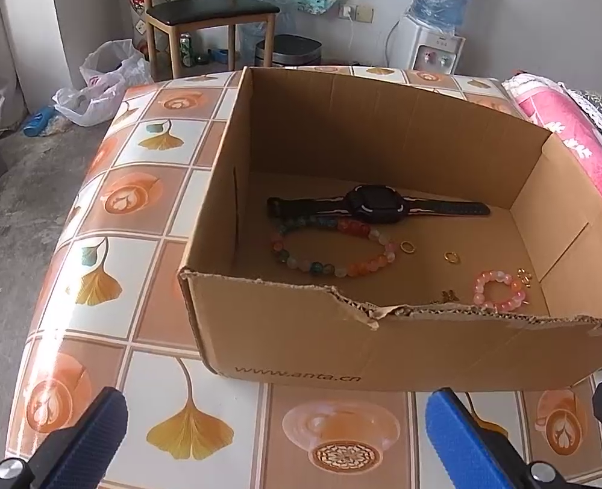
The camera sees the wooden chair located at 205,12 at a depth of 40.3 inches.
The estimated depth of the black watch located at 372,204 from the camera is 12.6 inches.
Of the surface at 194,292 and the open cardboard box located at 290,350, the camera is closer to the surface at 194,292.
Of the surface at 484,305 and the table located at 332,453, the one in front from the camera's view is the table located at 332,453.
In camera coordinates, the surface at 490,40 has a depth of 63.4 inches.
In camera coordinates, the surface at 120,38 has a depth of 57.1 inches.
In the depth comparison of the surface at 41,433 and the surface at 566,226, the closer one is the surface at 41,433.
